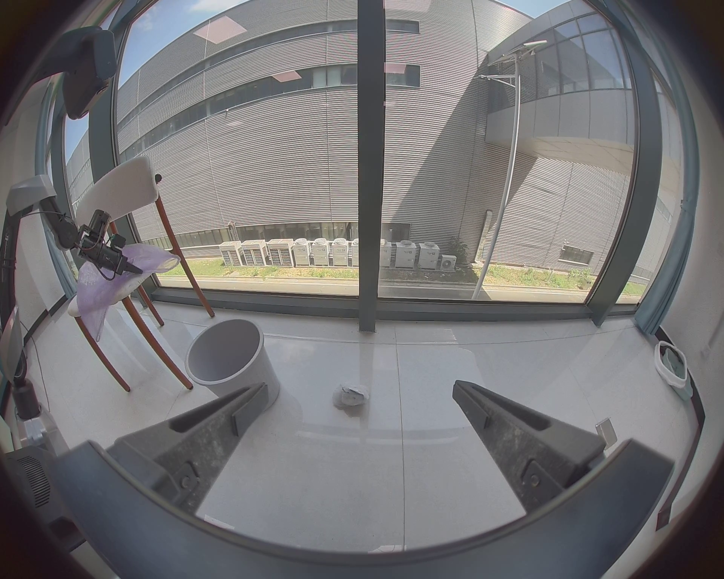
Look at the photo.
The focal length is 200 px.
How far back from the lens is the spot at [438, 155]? It's about 0.547 m away.
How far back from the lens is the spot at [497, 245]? It's about 0.705 m away.
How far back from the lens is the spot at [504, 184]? It's about 0.571 m away.
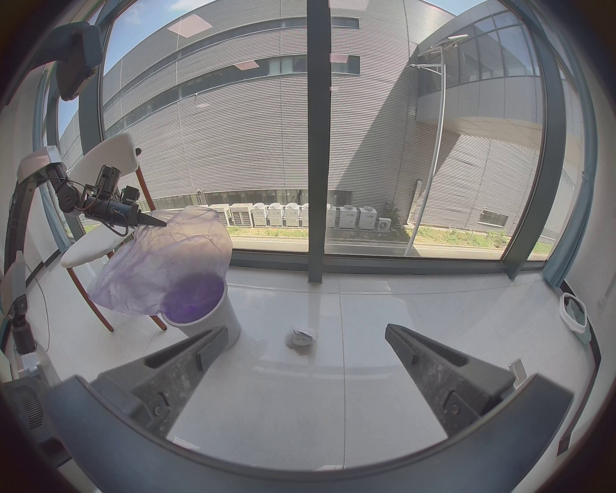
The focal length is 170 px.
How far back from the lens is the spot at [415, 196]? It's about 0.672 m away.
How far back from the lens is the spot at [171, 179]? It's about 0.722 m away.
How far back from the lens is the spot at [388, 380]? It's about 0.415 m away.
